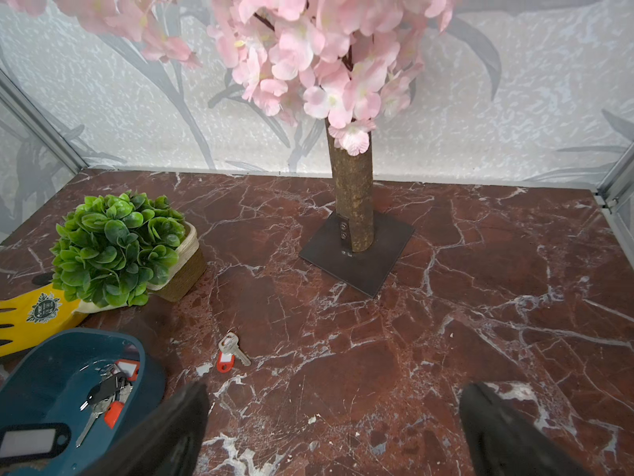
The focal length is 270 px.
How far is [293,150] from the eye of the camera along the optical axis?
0.57 metres

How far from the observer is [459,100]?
42.4 centimetres

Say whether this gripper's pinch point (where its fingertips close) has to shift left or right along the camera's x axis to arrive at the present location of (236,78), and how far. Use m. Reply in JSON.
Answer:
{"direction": "left", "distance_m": 0.080}

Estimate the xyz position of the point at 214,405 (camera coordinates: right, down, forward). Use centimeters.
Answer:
(-12.4, 19.0, 33.3)

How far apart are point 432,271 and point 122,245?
409 millimetres

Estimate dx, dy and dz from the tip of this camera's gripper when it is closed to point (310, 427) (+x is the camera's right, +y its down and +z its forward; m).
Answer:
(-0.014, 0.148, 0.207)

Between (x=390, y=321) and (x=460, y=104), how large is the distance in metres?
0.35

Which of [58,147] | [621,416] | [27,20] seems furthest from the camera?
[58,147]

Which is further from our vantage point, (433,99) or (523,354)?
(433,99)

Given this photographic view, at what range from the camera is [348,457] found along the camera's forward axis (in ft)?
0.92

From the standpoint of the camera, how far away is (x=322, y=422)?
0.30m

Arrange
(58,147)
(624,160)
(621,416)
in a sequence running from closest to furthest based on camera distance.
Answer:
(621,416)
(624,160)
(58,147)

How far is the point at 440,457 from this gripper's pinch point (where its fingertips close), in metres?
0.26

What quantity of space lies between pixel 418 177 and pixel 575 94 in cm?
24.8

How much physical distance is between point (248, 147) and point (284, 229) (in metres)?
0.22

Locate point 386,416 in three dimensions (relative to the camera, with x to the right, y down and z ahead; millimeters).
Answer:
(78, 187, 295)

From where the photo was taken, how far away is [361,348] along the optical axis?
1.123 feet

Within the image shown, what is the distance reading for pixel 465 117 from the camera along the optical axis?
0.44 metres

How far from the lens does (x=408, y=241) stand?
0.43 m

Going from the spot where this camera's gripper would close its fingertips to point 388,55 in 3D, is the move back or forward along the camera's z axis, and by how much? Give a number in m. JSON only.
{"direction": "forward", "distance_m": 0.109}

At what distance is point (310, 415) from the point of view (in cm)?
30.8

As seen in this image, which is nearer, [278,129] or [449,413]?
[449,413]

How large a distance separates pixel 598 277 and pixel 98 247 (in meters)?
0.65

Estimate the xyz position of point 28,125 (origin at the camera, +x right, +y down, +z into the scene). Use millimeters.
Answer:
(-660, -240, 657)

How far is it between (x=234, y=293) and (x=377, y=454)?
0.904 feet

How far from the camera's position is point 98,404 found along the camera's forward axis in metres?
0.35
